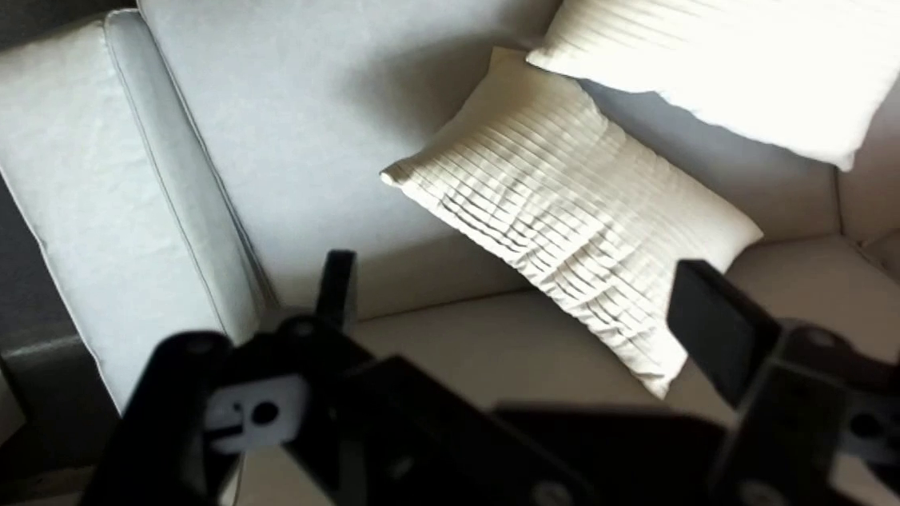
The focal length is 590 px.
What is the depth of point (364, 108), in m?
0.821
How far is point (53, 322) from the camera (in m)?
1.608
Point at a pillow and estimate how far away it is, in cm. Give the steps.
Position in the image: (532, 174)
Edges: (527, 277), (635, 140)
Size in the image = sqrt((635 - 527)^2 + (277 - 140)^2) = 174 px
True size ≈ 21.5 cm
Depth = focal length * true size / size in the image = 590 * 21.5 / 174 = 72.9 cm
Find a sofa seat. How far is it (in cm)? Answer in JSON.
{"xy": [511, 352], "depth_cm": 77.3}
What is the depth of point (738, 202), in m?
0.822
